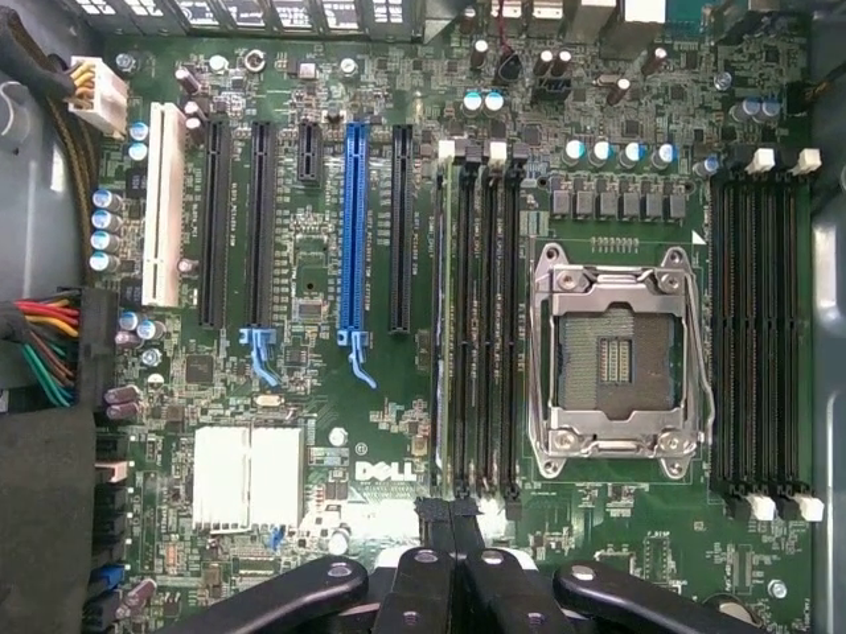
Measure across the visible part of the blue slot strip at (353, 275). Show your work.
Real size ≈ 10.9 cm
Edges: (349, 124), (357, 377)
Size in the image = √((357 − 349)² + (377 − 124)²) = 253 px
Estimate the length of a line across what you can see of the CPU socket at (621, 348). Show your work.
Real size ≈ 8.4 cm
Edges: (620, 457), (622, 266)
Size in the image = √((622 − 620)² + (457 − 266)²) = 191 px
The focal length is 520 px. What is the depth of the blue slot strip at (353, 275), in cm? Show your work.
Distance from the camera = focal length × real size / size in the image = 520 × 10.9 / 253 = 22.4 cm
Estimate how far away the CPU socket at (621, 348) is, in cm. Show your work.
Distance from the camera = focal length × real size / size in the image = 520 × 8.4 / 191 = 22.9 cm
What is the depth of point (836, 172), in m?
0.228
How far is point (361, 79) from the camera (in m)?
0.236
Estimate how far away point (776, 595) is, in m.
0.230
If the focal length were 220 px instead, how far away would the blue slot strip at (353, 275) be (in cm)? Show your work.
Distance from the camera = focal length × real size / size in the image = 220 × 10.9 / 253 = 9.5 cm
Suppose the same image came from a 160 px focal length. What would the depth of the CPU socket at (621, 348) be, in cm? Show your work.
Distance from the camera = focal length × real size / size in the image = 160 × 8.4 / 191 = 7.0 cm
